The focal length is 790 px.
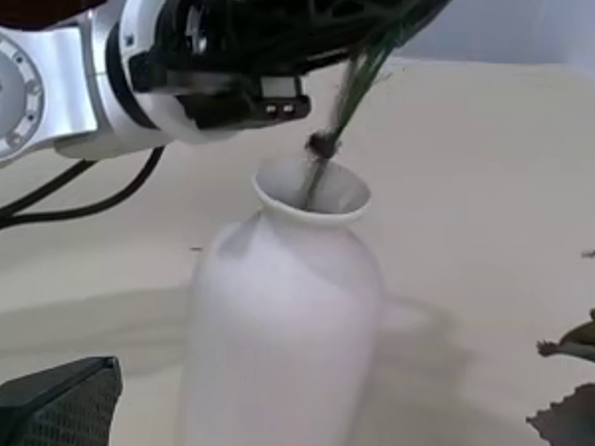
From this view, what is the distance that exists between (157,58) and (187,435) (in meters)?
0.154

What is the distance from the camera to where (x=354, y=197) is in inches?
11.32

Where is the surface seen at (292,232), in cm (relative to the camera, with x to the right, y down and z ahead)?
(-0.2, 0.4, 27.3)

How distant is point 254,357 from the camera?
0.286 meters

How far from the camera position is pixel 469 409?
403mm

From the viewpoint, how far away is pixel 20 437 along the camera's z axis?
71 millimetres

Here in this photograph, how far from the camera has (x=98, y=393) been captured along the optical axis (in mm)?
92

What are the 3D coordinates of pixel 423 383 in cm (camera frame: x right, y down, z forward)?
(6.7, 8.6, 41.4)

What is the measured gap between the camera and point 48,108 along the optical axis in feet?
1.048

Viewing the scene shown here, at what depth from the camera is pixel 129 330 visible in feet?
1.348

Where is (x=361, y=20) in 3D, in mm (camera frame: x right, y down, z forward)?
(20, -62, 252)

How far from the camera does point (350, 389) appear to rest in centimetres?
29.9

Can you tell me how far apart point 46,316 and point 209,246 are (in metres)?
0.153

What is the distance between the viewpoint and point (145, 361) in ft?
1.288
